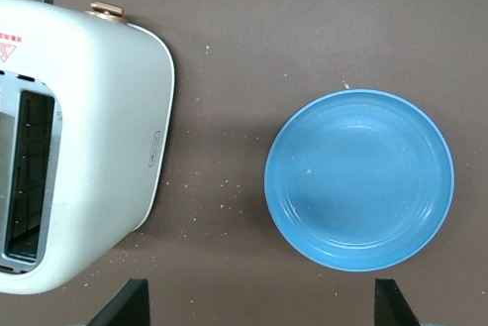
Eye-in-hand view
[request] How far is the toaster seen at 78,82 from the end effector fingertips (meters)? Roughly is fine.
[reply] Something like 0.20 m.
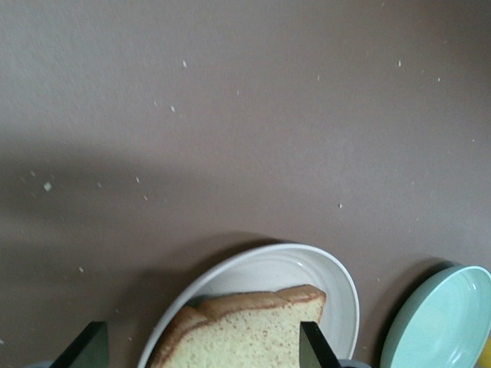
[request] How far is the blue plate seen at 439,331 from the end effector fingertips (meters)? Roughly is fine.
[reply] Something like 0.40 m.
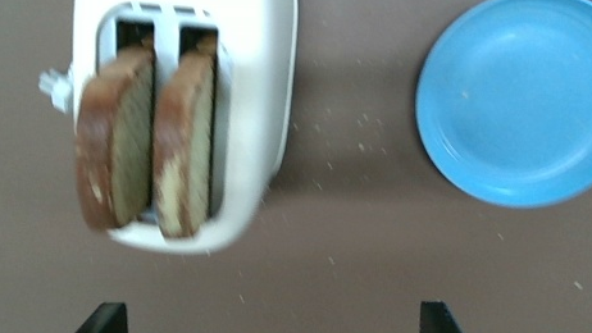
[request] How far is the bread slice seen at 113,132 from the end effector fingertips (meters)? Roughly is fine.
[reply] Something like 0.15 m.
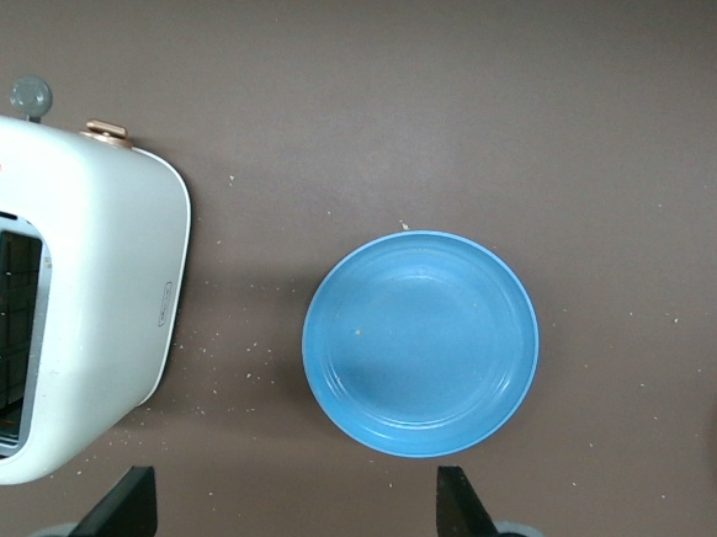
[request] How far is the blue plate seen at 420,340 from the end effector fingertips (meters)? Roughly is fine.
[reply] Something like 0.28 m.
